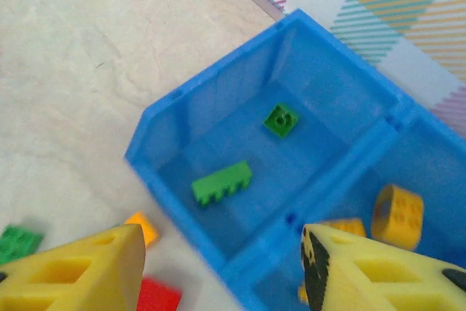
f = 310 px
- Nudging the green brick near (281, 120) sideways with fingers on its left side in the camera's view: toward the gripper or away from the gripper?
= away from the gripper
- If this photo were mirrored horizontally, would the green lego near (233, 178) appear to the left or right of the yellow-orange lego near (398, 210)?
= right
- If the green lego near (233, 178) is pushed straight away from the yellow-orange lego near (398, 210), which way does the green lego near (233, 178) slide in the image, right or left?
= left
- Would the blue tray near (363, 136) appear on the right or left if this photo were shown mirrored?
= left
